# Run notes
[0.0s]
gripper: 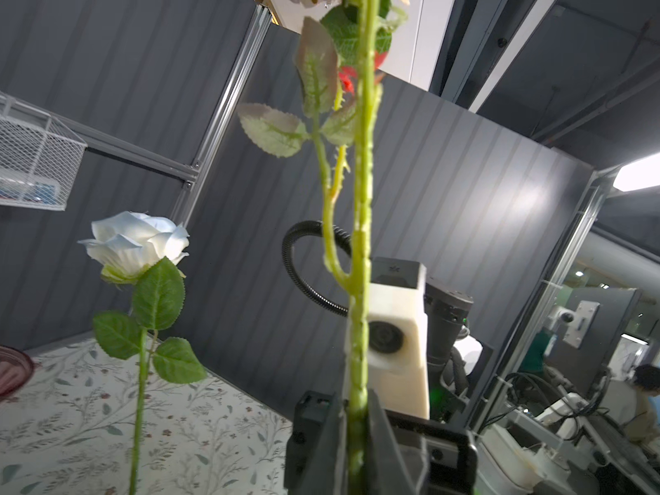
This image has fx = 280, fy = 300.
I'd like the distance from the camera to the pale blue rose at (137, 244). ~0.24 m
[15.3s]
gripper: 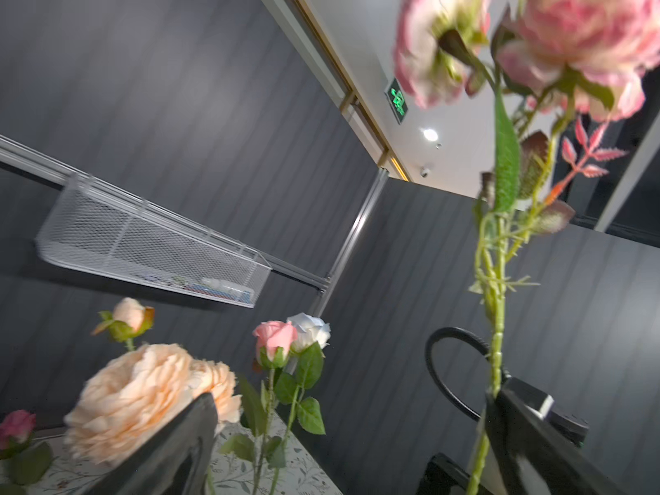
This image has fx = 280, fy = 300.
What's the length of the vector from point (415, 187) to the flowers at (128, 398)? ~0.99 m
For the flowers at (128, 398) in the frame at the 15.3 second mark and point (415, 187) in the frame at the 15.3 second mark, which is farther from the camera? Point (415, 187) in the frame at the 15.3 second mark
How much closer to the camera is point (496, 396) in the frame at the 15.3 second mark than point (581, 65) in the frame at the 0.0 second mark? 2.42 m
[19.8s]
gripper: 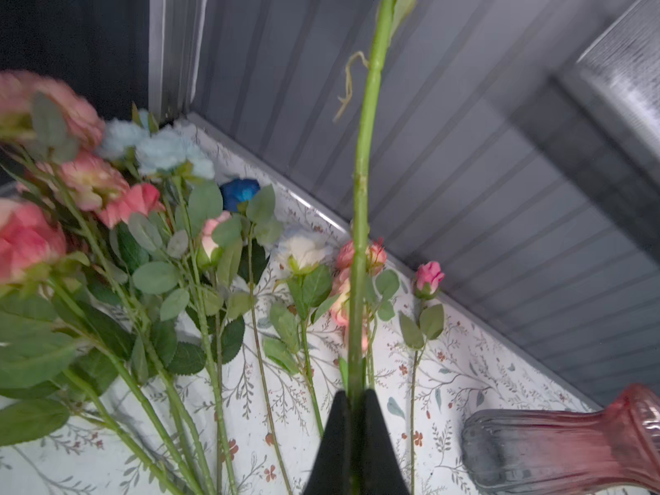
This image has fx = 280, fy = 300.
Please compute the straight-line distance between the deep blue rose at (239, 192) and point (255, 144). ~0.18 m
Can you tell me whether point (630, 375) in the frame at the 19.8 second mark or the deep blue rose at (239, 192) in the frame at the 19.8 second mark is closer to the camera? The deep blue rose at (239, 192) in the frame at the 19.8 second mark
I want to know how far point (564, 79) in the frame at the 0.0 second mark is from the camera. ~2.73 m
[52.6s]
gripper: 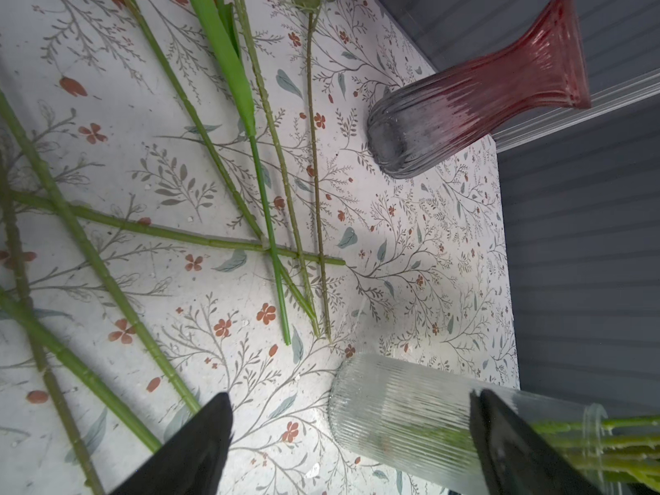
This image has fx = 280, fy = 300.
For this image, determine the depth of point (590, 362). ~0.56 m
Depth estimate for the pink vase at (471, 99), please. ~0.27 m
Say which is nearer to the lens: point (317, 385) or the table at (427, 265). Point (317, 385)
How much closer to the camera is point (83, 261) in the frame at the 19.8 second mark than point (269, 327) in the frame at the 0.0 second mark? 0.60 m
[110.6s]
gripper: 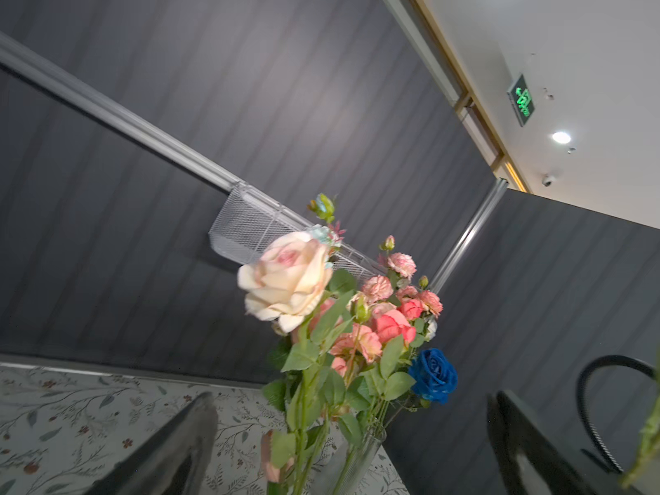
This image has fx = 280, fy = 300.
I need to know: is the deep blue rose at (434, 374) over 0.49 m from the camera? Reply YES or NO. NO
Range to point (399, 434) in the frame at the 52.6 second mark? ~0.21 m
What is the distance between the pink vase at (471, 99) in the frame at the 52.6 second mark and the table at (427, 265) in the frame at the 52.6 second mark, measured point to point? ~0.22 m
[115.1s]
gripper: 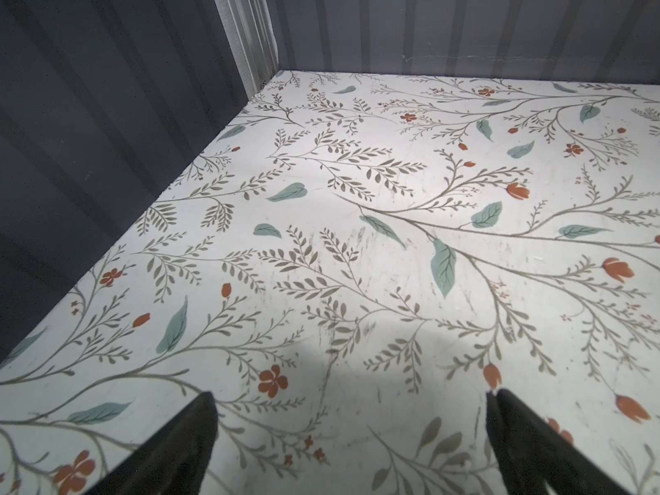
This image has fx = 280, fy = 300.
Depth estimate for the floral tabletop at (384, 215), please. ~0.20 m
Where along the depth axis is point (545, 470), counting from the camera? ~0.06 m
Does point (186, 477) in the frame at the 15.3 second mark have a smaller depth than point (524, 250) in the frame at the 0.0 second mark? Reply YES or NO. YES
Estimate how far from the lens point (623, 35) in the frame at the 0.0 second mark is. ~2.10 m
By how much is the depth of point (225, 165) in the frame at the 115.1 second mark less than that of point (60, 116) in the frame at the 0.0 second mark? 0.26 m
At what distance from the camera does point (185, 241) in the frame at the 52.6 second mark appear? ~0.21 m
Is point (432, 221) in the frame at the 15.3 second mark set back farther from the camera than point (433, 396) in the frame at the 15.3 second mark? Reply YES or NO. YES
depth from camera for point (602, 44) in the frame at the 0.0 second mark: ~2.25 m
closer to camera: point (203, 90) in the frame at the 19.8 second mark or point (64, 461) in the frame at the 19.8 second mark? Point (64, 461) in the frame at the 19.8 second mark
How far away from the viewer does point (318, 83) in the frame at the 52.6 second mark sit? ~0.32 m
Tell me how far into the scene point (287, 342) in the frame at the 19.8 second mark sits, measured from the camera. ~0.33 m
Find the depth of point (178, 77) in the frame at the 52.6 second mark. ~0.22 m
